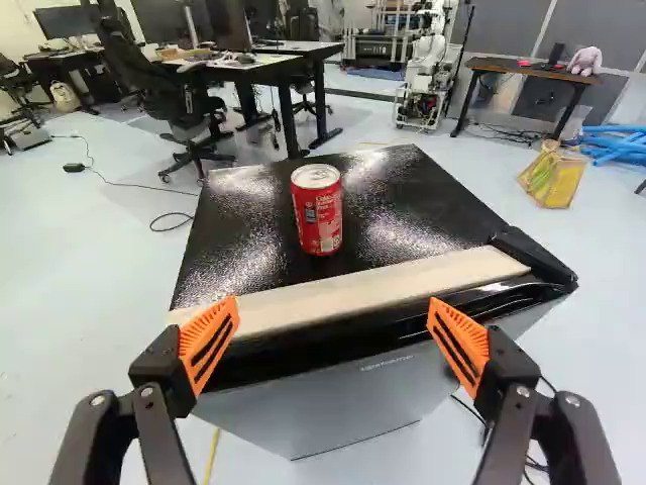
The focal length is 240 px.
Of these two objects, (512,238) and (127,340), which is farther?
(127,340)

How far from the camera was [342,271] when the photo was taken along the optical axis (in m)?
0.31

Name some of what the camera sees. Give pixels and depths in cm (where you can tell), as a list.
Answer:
- small fridge (425, 207): 40.0 cm
- pale purple plush toy (586, 60): 189.0 cm
- desk (266, 68)
- pale strip (363, 292): 28.4 cm
- office chair (166, 95): 159.1 cm

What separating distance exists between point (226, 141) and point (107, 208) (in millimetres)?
1362

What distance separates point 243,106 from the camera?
2957 millimetres

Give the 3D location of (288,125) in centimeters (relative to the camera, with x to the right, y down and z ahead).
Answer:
(-36.7, -104.4, 201.3)

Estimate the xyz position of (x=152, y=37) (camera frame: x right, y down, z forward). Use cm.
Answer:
(-155.1, -184.2, 202.8)

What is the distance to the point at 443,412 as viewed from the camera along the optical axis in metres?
0.87

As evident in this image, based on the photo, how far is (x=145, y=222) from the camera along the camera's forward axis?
1661 millimetres

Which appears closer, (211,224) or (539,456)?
(211,224)

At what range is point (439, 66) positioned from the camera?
8.064ft

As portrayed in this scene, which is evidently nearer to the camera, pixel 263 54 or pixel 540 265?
pixel 540 265

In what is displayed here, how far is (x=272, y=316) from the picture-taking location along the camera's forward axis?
0.875ft

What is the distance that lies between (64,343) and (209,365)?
150.7 cm

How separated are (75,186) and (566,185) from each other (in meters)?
3.86

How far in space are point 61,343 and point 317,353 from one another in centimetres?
149.0

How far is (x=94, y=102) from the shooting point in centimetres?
390.3

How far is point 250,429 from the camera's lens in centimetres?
36.3
